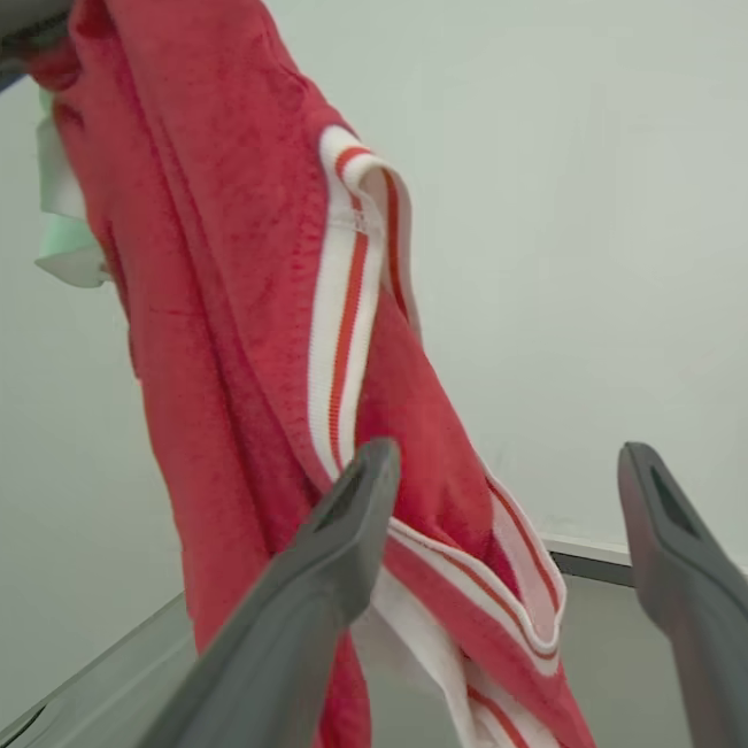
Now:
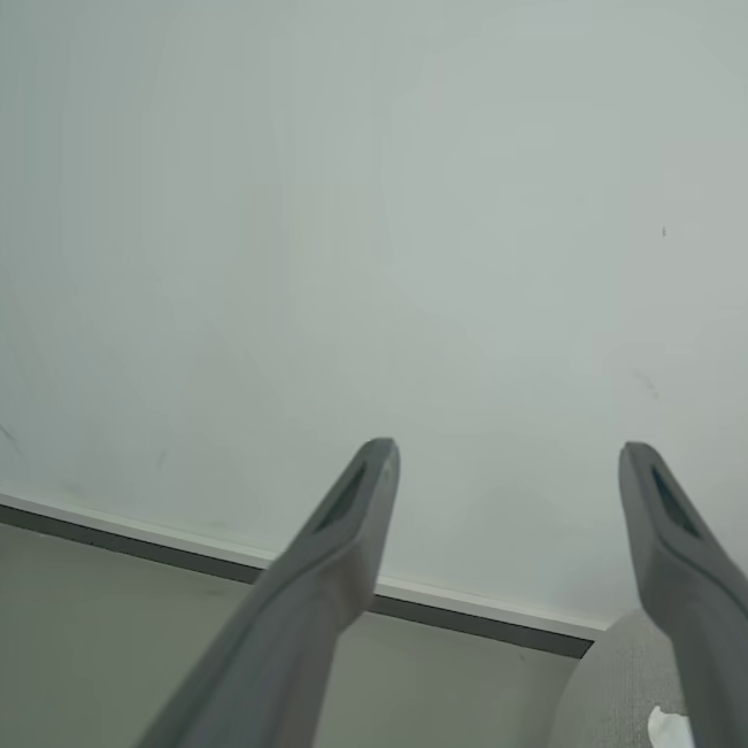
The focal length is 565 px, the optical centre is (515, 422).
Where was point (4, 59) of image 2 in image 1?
[351, 123]
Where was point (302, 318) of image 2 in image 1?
[633, 293]
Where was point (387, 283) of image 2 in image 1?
[727, 231]
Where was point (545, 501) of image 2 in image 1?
out of view
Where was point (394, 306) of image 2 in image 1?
[736, 254]
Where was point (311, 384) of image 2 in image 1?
[645, 361]
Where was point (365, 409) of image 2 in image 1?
[706, 378]
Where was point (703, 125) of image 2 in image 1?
out of view
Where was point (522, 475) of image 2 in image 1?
out of view
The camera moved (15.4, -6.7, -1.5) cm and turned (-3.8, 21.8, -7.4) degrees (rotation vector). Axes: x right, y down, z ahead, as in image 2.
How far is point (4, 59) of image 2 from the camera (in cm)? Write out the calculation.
Match in image 1: (351, 123)
Lens distortion: too large to triangulate
Depth: about 57.5 cm
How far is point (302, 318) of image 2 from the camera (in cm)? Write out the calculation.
Match in image 1: (633, 293)
Lens distortion: small
Without the rotation = (633, 293) rotated by (3.8, -21.8, 7.4) degrees = (434, 257)
Shift in x = 434 - 302 = 132 px
Pixels from centre = 434 - 515 = -81 px
Depth = (focal length * move right - pixels from centre * move ahead) / shift = (565 * 15.4 - (-81) * (-1.5)) / 132 = (8701 - 121.5) / 132 = 8579.5 / 132 = 65.0 cm
